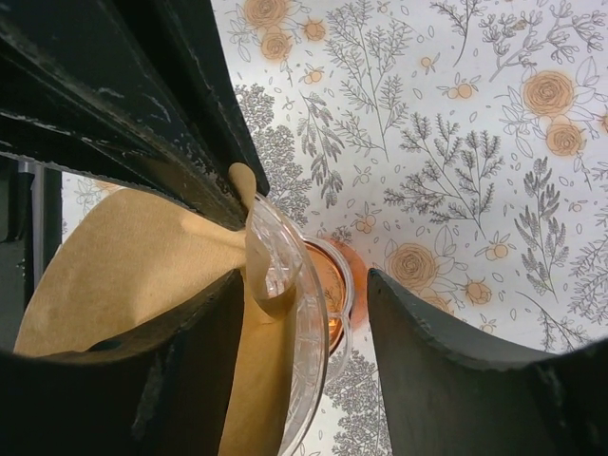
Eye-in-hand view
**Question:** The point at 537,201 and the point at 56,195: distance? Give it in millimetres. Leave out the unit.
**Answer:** 453

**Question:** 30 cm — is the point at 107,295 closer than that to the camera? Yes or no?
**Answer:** yes

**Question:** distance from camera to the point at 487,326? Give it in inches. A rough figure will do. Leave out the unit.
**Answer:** 12

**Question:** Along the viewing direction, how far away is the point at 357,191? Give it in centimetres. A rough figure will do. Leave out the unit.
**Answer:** 32

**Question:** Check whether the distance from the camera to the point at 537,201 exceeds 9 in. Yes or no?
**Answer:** yes

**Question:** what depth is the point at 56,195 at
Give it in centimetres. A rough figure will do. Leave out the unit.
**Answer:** 38

